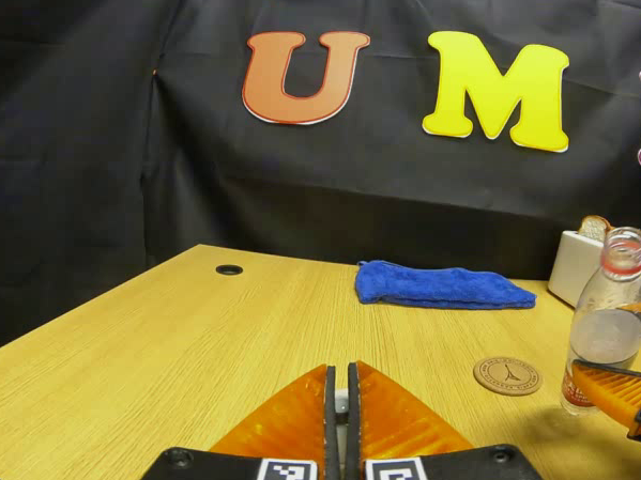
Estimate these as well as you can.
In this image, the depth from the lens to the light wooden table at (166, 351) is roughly 321 mm.
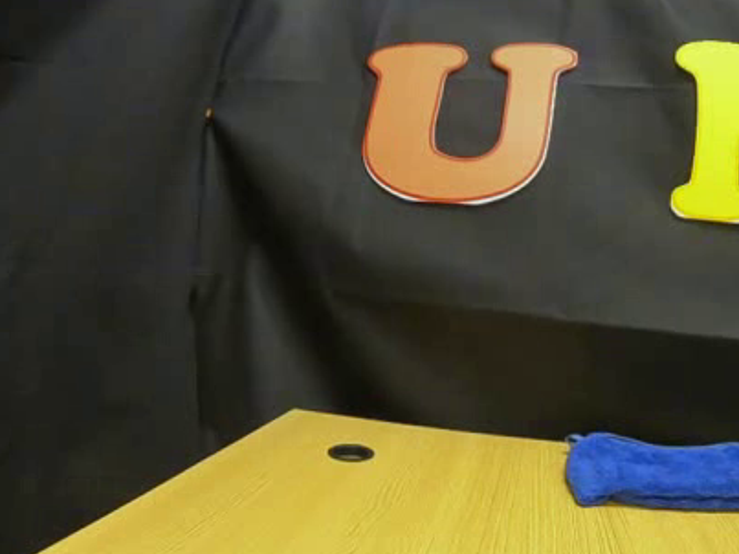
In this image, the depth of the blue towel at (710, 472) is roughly 469 mm.
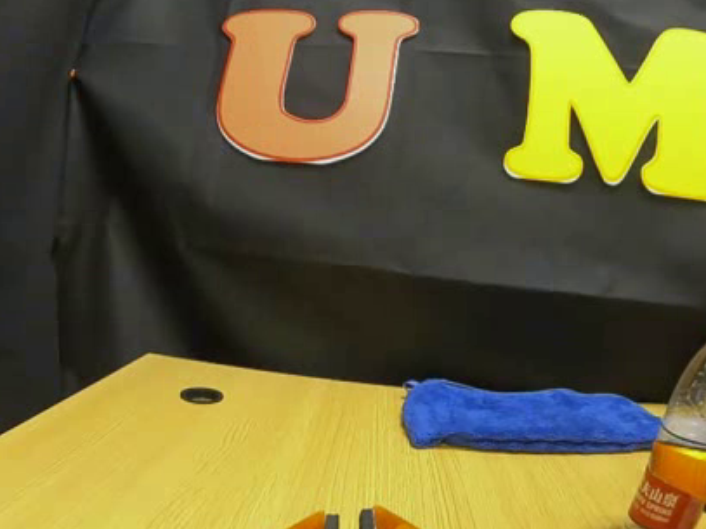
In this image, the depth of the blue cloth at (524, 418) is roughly 551 mm.
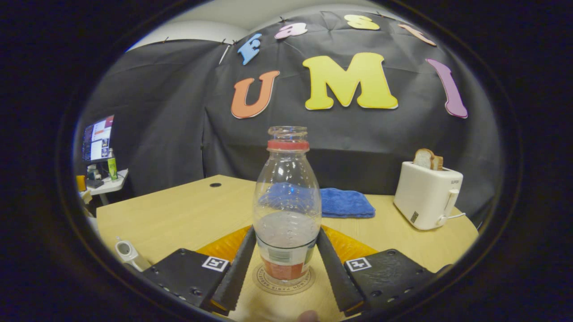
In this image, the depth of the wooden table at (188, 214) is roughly 315 mm.
